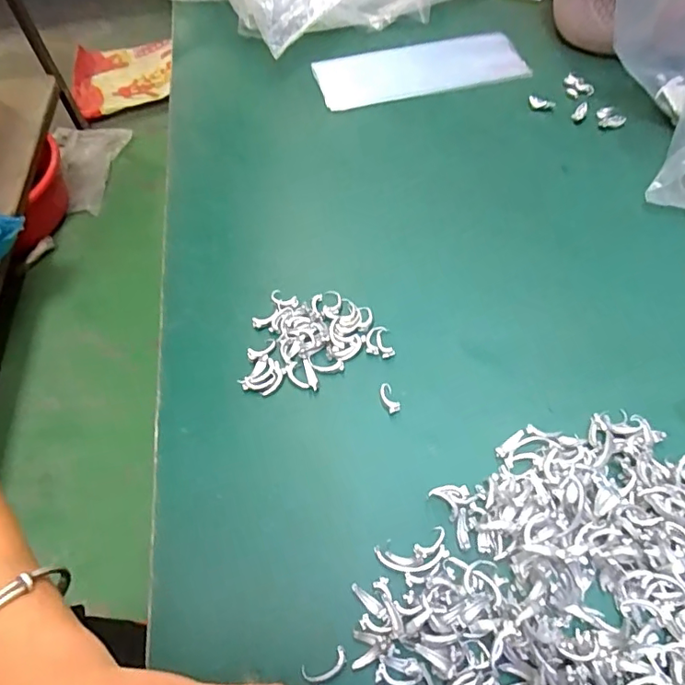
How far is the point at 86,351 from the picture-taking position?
4.049 feet

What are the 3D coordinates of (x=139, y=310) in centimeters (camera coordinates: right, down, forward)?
(-50.0, -7.8, 128.3)

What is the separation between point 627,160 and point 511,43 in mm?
183

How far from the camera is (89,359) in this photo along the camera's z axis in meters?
1.22

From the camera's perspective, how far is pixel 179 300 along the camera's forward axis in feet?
1.20

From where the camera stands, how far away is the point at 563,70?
1.609 feet

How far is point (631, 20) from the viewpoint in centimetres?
41.3

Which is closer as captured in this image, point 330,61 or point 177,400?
point 177,400

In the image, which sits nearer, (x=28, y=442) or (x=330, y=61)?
(x=330, y=61)

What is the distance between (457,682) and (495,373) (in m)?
0.17

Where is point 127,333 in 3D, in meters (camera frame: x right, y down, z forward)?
(-0.504, -0.020, 1.222)

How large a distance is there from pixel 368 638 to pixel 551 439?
5.63 inches

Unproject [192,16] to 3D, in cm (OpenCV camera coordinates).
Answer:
(-16.6, -36.3, 58.0)

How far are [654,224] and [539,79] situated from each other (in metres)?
0.19

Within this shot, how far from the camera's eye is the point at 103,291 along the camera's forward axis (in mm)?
1371

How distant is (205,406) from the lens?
0.32 m

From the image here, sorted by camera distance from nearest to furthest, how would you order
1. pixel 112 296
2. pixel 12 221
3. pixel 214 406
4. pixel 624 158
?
1. pixel 214 406
2. pixel 624 158
3. pixel 12 221
4. pixel 112 296

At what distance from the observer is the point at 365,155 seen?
1.440 ft

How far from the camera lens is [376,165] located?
43.4 cm

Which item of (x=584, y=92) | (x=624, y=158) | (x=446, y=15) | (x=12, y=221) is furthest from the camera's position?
(x=12, y=221)

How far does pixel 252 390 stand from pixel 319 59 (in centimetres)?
34.8

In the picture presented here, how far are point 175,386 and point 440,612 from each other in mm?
195

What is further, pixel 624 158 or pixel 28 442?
pixel 28 442
